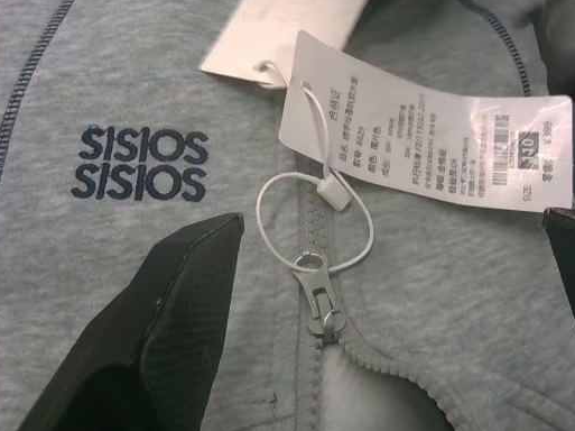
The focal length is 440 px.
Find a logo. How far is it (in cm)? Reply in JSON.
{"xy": [129, 164], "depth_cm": 14.0}
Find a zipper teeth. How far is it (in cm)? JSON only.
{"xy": [365, 358], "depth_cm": 12.4}
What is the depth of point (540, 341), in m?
0.137
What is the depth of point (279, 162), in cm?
14.7
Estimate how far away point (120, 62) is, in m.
0.153
